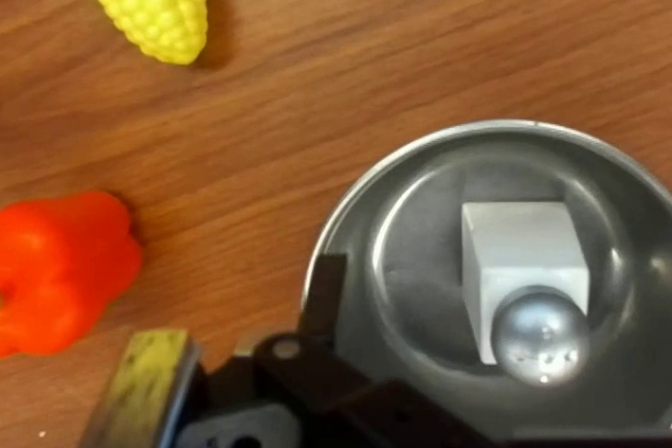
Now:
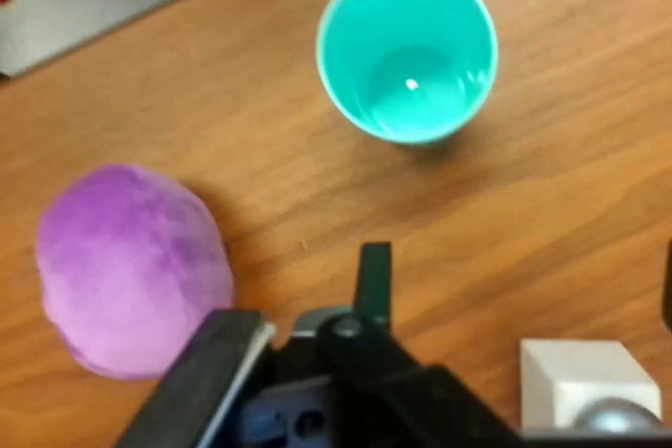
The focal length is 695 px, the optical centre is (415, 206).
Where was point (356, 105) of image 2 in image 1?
out of view
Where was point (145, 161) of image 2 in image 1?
out of view
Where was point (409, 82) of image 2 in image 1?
out of view
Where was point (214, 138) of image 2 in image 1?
out of view
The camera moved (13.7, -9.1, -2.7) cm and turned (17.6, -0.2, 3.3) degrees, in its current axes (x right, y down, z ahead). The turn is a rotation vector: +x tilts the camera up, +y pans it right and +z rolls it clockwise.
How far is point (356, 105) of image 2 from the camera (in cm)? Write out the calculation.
In image 1: out of view, so can't triangulate
Depth ≈ 23.4 cm
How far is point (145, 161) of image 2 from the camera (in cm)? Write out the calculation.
In image 1: out of view, so can't triangulate
Depth ≈ 27.7 cm
